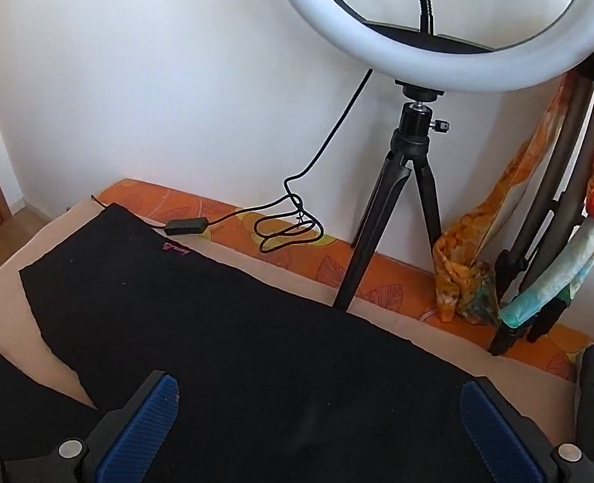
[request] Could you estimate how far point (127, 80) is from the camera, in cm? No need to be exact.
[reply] Approx. 48 centimeters
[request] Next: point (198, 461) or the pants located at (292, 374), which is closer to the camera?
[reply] Point (198, 461)
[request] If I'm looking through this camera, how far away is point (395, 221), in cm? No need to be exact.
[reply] Approx. 39 centimeters
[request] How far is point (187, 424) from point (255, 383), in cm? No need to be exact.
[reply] Approx. 6 centimeters
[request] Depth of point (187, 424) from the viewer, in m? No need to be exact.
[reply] Approx. 0.22 meters
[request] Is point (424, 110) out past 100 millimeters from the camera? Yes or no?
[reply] Yes
